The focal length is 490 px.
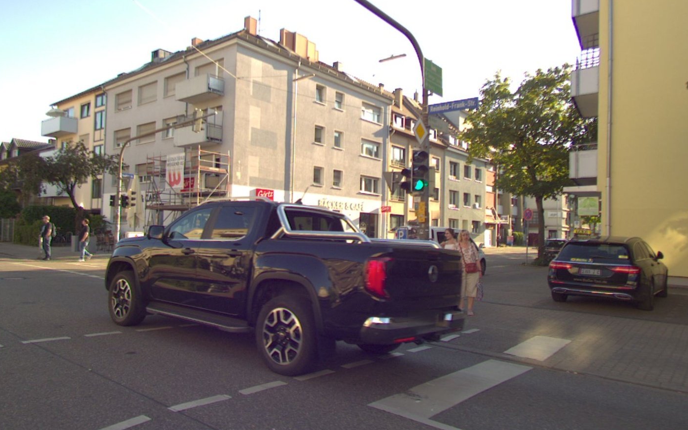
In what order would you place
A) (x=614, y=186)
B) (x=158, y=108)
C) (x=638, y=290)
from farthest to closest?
1. (x=158, y=108)
2. (x=614, y=186)
3. (x=638, y=290)

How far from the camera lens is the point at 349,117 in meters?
36.9

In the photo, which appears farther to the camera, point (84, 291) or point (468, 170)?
point (468, 170)

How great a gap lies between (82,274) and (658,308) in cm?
1401

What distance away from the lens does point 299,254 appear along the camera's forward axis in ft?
15.9

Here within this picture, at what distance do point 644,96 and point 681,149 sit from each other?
1928mm

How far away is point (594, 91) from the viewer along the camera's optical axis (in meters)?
17.3

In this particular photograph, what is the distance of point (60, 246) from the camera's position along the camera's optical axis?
28.4 m

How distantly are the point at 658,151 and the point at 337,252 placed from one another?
14949 millimetres

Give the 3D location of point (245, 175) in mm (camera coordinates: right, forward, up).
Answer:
(-5876, 28609, 2269)

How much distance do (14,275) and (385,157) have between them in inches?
1236

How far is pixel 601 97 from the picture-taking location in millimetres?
16710

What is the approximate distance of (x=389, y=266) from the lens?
4226 millimetres

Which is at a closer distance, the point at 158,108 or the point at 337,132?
the point at 158,108

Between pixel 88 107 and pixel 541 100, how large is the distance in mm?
35131

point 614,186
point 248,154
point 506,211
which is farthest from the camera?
point 506,211

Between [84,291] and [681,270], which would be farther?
[681,270]

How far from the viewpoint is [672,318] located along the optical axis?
9.57 meters

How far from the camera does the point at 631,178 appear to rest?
1613 centimetres

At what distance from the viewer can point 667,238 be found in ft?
50.8

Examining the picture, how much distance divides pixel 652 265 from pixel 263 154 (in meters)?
22.9

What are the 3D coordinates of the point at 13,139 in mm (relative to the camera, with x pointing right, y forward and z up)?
(-36919, 51934, 8190)

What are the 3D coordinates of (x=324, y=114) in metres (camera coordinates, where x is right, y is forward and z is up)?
(-1.42, 34.55, 6.89)
